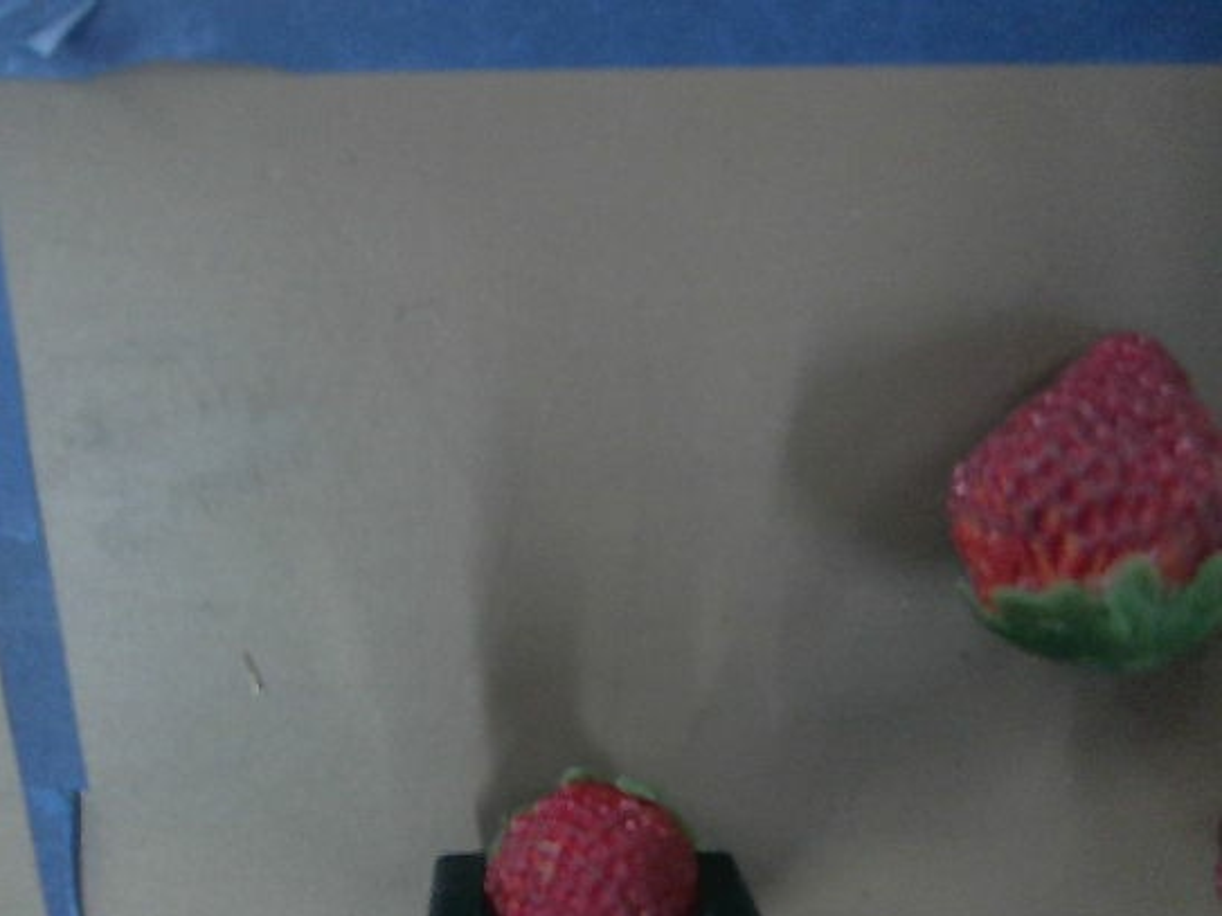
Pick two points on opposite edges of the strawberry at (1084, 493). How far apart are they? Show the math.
Physical size ≈ 3.7 cm
Opposite edges: (1084, 356), (1084, 660)
Size in the image = 660 - 356 = 304 px
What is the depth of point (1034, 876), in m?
0.16
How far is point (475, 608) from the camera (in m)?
0.15
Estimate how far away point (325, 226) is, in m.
0.13
